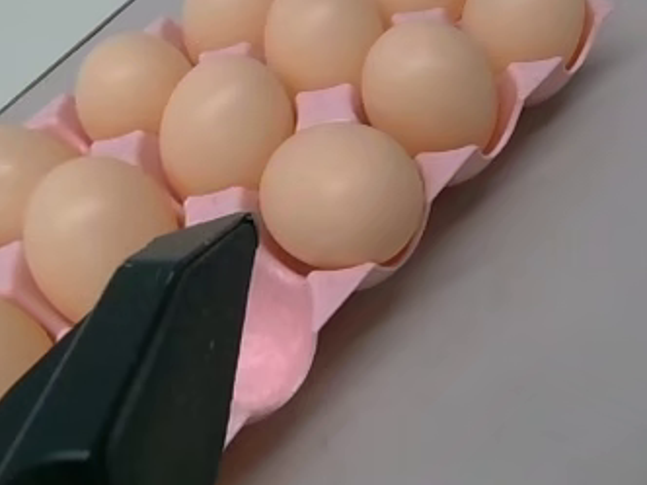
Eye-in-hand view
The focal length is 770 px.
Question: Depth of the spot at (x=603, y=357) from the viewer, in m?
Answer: 0.176 metres.

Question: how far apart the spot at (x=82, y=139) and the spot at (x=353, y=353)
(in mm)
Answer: 112 millimetres.

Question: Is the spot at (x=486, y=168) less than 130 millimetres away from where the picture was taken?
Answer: No.

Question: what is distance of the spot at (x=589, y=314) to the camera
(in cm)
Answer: 18.4 centimetres.

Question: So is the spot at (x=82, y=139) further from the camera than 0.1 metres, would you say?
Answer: Yes.

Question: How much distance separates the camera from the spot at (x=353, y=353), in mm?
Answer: 198 millimetres.

